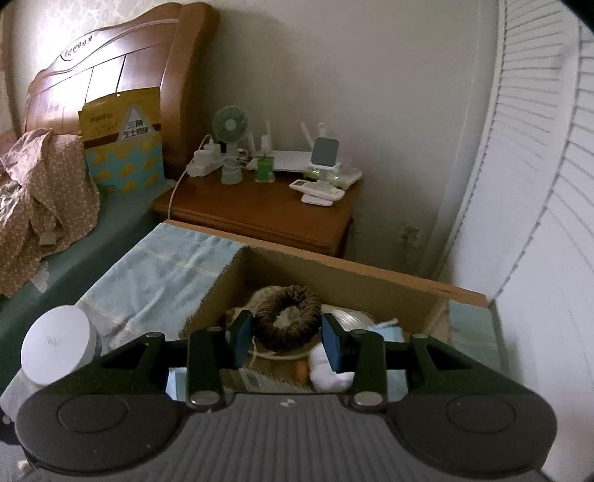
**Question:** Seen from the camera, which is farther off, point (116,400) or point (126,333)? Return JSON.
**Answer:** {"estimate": "point (126,333)"}

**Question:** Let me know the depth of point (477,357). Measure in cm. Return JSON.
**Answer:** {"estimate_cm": 26.2}

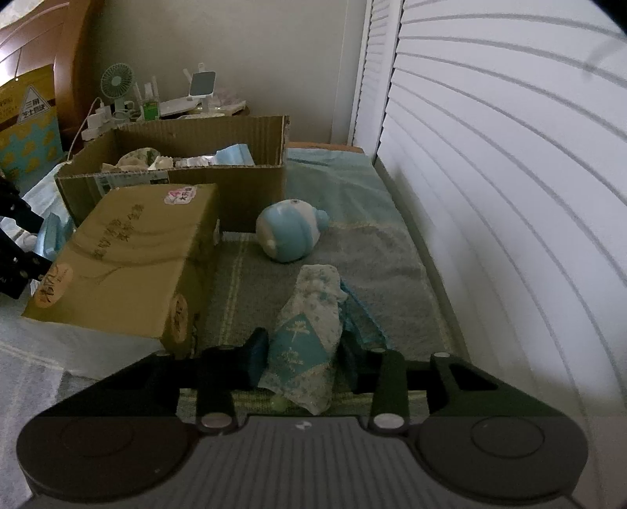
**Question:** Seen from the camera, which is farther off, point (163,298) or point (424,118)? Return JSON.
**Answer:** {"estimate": "point (424,118)"}

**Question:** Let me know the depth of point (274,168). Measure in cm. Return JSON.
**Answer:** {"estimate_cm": 20.5}

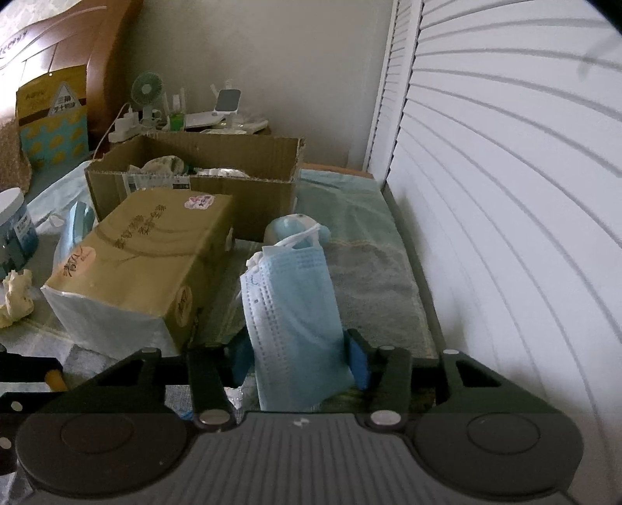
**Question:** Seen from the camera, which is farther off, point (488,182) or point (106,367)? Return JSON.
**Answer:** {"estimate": "point (488,182)"}

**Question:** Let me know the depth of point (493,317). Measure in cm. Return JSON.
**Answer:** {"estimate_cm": 15.4}

